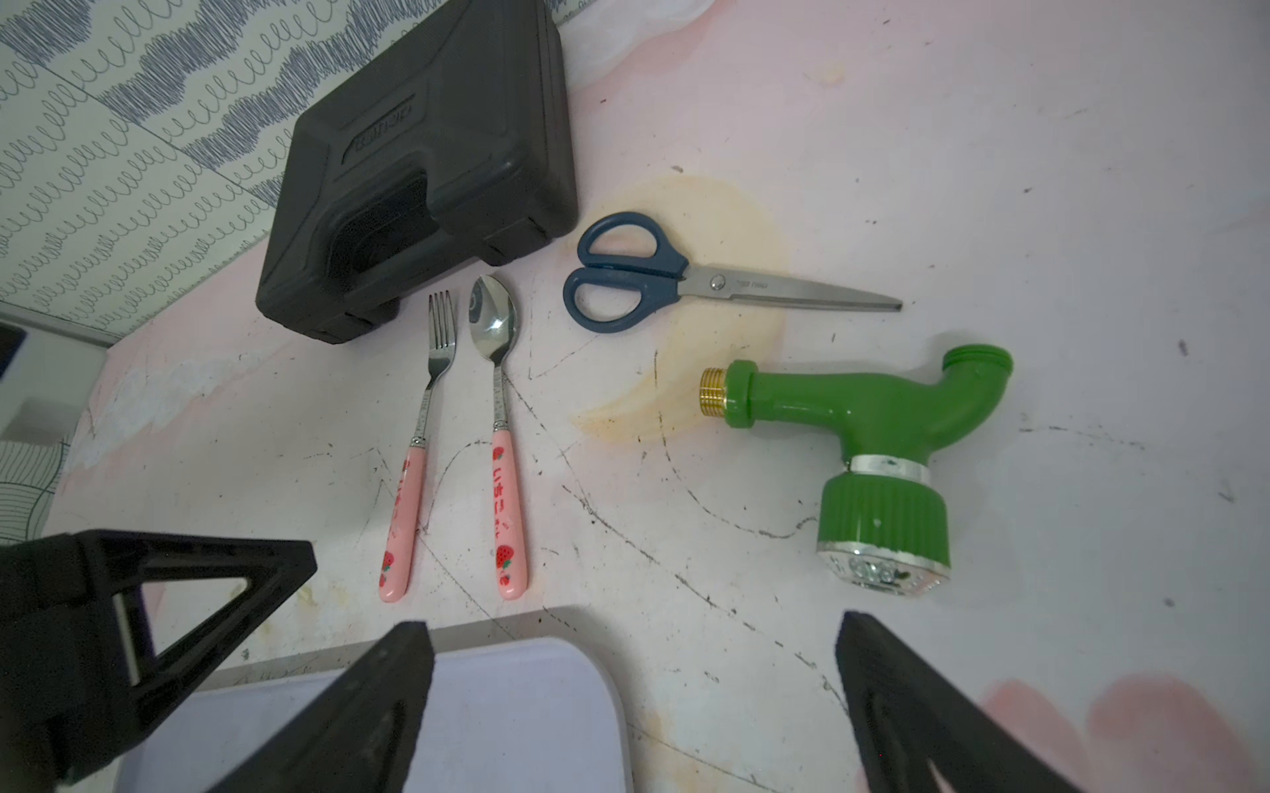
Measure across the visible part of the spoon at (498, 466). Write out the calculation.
Real span ≈ 17.4 cm
Opposite edges: (490, 275), (504, 599)
Span in the image = √((504 - 490)² + (599 - 275)²) = 324 px
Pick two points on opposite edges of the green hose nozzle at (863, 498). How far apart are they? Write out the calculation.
Real span ≈ 7.0 cm
Opposite edges: (855, 374), (869, 587)
Span in the image = √((869 - 855)² + (587 - 374)²) = 213 px
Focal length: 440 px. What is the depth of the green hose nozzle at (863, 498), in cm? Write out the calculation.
Distance from the camera = focal length · real span / span in the image = 440 · 7.0 / 213 = 14.5 cm
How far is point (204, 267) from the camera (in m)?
0.56
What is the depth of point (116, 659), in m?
0.14
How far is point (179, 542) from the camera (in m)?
0.17
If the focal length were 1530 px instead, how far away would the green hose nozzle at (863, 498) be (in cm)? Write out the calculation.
Distance from the camera = focal length · real span / span in the image = 1530 · 7.0 / 213 = 50.3 cm
